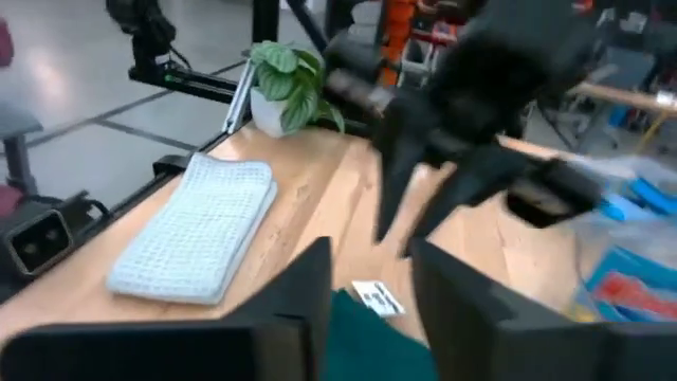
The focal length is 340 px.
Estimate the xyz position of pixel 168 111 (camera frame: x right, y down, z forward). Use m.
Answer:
(-1.260, -0.590, 2.486)

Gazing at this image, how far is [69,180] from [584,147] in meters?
3.041

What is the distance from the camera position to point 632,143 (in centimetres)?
303.9

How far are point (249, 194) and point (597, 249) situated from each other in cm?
34.2

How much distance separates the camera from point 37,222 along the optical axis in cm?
27.7

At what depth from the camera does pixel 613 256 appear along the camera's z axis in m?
0.266

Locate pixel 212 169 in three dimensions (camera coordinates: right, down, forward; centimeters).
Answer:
(-15.7, -2.7, 41.6)

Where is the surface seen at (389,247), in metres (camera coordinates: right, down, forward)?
(0.056, 0.063, 0.390)

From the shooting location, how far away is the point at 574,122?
3261 mm

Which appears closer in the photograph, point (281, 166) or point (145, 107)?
point (281, 166)

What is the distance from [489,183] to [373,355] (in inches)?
6.54

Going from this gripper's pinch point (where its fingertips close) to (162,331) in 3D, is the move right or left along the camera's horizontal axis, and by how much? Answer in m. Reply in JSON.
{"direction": "left", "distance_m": 0.028}

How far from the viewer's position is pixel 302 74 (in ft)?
1.681

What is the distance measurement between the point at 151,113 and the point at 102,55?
1.421 metres

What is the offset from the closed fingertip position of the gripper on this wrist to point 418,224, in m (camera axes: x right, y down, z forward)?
(0.033, 0.000, 0.082)

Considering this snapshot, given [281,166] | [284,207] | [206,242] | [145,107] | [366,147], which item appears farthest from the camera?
[145,107]

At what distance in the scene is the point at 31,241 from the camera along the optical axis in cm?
27.4

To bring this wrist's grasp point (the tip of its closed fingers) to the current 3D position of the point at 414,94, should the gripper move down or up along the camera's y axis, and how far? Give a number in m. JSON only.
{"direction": "up", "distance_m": 0.079}

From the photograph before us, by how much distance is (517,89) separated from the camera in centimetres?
18.3

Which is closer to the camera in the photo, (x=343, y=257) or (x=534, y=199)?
(x=534, y=199)

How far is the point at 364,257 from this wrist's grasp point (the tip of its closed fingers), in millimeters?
266

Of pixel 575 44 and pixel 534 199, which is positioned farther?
pixel 534 199

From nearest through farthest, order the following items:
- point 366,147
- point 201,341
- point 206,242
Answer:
point 201,341 → point 206,242 → point 366,147

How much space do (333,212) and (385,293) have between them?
0.433 ft

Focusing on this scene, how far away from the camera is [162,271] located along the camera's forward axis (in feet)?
0.950

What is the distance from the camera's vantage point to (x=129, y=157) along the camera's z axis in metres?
1.925

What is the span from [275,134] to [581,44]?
454mm
